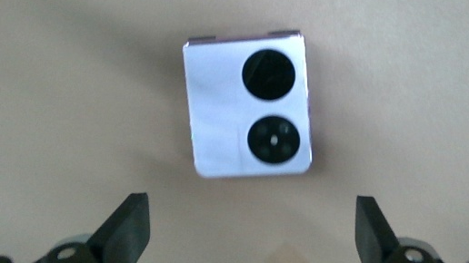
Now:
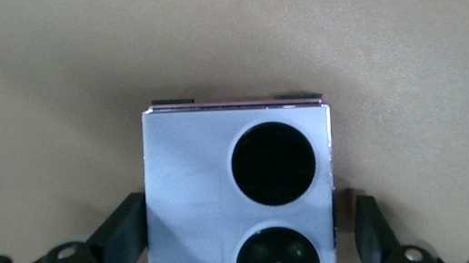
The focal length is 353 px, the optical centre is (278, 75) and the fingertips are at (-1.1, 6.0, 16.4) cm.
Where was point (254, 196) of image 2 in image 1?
[256, 96]
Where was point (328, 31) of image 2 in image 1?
out of view
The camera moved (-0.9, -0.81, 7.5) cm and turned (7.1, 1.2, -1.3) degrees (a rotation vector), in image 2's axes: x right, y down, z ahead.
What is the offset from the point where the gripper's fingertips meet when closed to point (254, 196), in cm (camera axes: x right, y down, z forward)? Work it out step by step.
In image 1: (256, 96)
Lens distortion: small
Corrected for the turn = (256, 96) rotated by (-7.1, -1.2, 1.3) degrees = (247, 140)
Shift in y = 140 − 196 = -56 px
Pixels from centre = 140 − 75 = 65 px
Depth = (focal length × move down − pixels from centre × move ahead) ÷ shift = (353 × (-0.81) − 65 × 7.5) ÷ (-56) = (-285.93 − 487.5) ÷ (-56) = -773.43 ÷ (-56) = 13.8 cm
Right of the camera = (x − centre x) × depth ÷ focal length = (254 − 278) × 13.8 ÷ 353 = -0.9 cm
Down from the camera = (y − centre y) × depth ÷ focal length = (196 − 75) × 13.8 ÷ 353 = 4.7 cm
Offset = (right, down, depth) − fingertips = (-0.9, 4.7, 13.8) − (-1.1, 6.0, 16.4) = (0.2, -1.3, -2.6) cm
If I closed now, would that point be between the fingertips? maybe
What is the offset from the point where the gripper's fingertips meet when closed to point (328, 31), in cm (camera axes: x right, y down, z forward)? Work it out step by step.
In image 1: out of view, so can't triangulate
Depth by eye ≈ 15.2 cm
Right of the camera = (x − centre x) × depth ÷ focal length = (328 − 278) × 15.2 ÷ 353 = 2.2 cm
Down from the camera = (y − centre y) × depth ÷ focal length = (31 − 75) × 15.2 ÷ 353 = -1.9 cm
Offset = (right, down, depth) − fingertips = (2.2, -1.9, 15.2) − (-1.1, 6.0, 16.4) = (3.3, -7.9, -1.2) cm
If I closed now, would that point be between the fingertips? no
